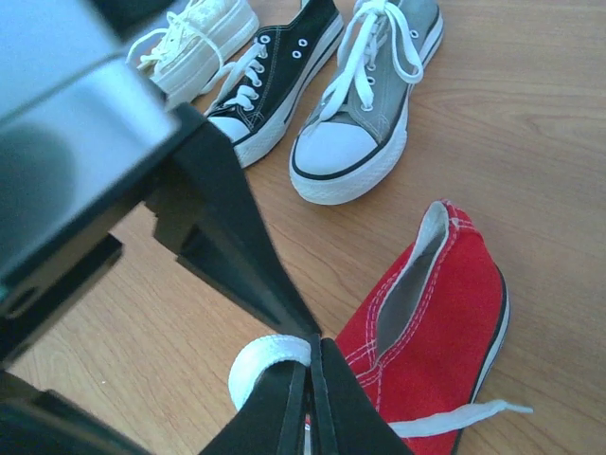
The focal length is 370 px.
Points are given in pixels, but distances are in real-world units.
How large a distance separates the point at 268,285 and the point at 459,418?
118 millimetres

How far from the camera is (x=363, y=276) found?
256mm

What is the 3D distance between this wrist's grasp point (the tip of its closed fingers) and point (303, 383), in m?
0.024

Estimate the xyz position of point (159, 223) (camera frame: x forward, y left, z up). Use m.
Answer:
(0.137, 0.053, 0.001)

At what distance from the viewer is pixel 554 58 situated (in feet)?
1.000

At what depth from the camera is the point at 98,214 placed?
8.9 centimetres

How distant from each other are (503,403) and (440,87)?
259 mm

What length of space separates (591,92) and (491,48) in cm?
9.8

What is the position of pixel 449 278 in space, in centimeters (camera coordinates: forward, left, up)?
(18.4, -7.2, -2.5)

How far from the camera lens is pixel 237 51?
50.5 cm

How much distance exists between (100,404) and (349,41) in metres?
0.351

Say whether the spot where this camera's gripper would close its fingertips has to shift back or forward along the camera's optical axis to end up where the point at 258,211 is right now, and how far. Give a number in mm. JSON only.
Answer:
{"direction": "forward", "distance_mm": 21}

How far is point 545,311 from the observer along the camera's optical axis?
205mm

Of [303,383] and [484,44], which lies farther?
[484,44]

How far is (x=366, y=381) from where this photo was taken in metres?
0.172

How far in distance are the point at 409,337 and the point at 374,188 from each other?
0.457ft

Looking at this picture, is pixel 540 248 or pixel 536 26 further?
pixel 536 26

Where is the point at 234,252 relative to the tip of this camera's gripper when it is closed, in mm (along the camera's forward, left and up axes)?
(20, 22, 26)

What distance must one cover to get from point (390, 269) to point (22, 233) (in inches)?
6.01

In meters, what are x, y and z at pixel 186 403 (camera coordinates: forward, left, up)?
(0.248, 0.079, -0.119)

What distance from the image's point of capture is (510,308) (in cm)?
21.2

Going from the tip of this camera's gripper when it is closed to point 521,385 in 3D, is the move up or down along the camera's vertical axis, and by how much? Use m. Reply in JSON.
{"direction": "down", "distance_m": 0.048}

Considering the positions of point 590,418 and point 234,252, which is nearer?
point 234,252

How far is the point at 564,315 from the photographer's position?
0.201 meters

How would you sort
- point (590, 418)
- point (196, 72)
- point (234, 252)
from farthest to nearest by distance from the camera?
1. point (196, 72)
2. point (590, 418)
3. point (234, 252)

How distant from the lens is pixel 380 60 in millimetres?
299

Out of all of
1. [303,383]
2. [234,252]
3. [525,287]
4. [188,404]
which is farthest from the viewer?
[188,404]
